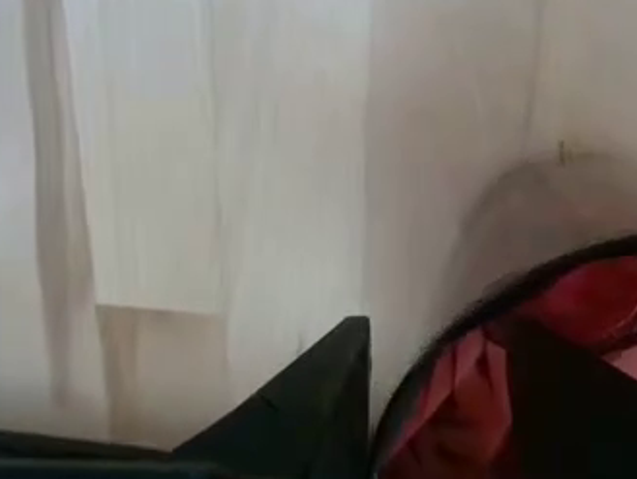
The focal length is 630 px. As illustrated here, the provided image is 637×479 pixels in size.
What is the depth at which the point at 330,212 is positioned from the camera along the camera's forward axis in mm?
200

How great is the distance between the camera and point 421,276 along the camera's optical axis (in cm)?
20.1

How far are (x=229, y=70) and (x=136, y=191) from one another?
0.050 metres

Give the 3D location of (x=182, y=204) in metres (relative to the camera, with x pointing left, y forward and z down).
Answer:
(0.043, 0.208, -0.011)

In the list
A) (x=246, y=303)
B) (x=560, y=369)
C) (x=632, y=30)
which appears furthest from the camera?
(x=246, y=303)

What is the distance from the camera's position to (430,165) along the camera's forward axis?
190 mm

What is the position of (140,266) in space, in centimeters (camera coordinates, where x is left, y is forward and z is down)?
(5.9, 21.7, 0.9)

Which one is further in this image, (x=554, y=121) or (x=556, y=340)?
(x=554, y=121)

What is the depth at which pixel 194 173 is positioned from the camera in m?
0.204

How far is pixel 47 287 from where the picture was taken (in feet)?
0.739

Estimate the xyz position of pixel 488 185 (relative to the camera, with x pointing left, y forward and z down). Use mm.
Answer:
(-53, 189, -17)

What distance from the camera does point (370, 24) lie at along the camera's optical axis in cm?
18.2

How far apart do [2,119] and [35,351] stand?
82 mm

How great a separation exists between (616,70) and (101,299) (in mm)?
181

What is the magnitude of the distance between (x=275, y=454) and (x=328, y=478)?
0.41 inches

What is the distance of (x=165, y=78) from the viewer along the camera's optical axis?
19.7 cm

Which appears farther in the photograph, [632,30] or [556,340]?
[632,30]

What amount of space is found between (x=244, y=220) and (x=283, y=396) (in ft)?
0.436

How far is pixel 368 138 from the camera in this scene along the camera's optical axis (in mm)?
191

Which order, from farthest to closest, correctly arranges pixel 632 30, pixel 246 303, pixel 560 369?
pixel 246 303, pixel 632 30, pixel 560 369

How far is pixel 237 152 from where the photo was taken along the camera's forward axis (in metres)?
0.200

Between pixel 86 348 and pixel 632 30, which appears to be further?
pixel 86 348
